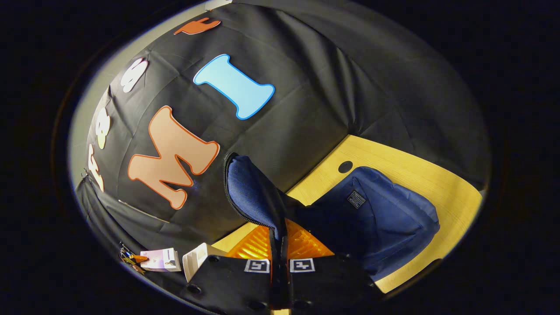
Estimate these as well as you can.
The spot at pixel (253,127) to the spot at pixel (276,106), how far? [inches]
4.6 in.

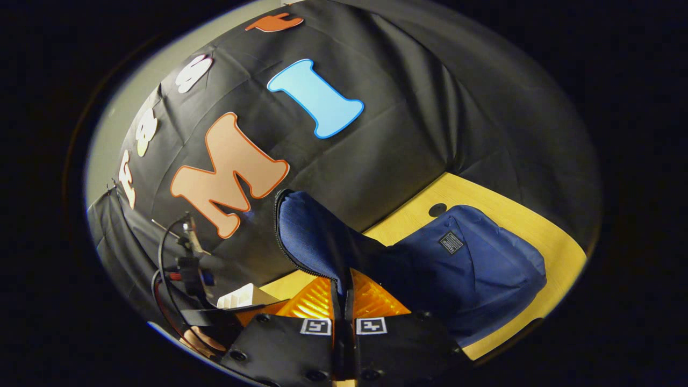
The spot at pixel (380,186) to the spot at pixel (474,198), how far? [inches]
11.7 in.

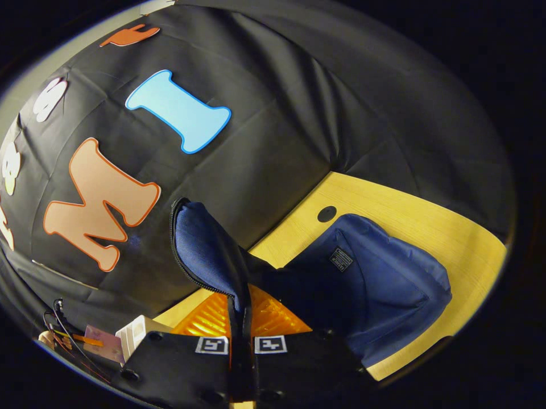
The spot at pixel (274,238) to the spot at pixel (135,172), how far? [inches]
18.0 in.

